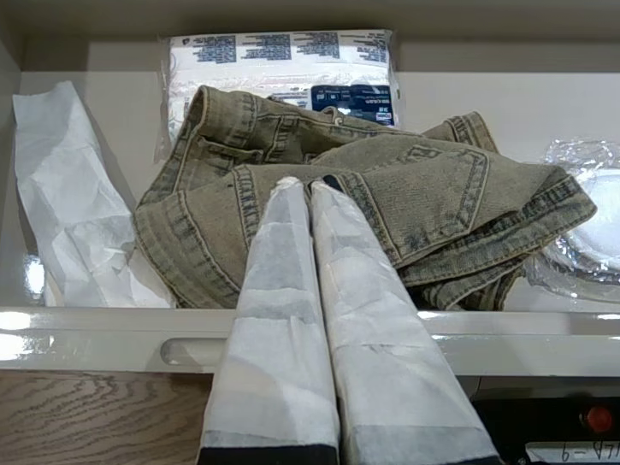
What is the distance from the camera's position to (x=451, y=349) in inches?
10.91

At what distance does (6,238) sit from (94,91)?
15.3cm

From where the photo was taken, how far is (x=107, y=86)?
49.7cm

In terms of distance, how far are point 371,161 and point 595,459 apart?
1.430ft

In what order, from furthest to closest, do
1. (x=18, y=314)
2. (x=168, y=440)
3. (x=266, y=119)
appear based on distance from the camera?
(x=168, y=440) → (x=266, y=119) → (x=18, y=314)

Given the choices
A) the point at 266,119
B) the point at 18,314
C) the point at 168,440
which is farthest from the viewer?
the point at 168,440

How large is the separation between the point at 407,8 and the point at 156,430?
65.9cm

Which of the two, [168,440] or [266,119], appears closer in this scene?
[266,119]

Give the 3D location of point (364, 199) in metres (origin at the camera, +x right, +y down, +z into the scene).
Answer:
(0.031, -0.019, 0.336)

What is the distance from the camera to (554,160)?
511 mm

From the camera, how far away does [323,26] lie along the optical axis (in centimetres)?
50.2

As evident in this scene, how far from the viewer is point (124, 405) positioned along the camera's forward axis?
2.665 feet

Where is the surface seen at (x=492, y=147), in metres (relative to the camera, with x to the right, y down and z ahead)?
(0.154, -0.073, 0.495)

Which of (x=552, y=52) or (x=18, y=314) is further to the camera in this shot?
(x=552, y=52)

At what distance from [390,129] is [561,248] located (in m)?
0.17

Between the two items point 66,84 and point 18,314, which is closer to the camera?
point 18,314

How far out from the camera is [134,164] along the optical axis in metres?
0.48

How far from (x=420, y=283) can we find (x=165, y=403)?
1.925 feet

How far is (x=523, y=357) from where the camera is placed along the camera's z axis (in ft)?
0.90

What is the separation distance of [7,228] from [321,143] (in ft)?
0.91

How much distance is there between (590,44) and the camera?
55.0cm

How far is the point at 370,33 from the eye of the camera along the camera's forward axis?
0.50m

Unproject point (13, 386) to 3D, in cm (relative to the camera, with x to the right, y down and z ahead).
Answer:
(-44.9, 23.4, 80.6)
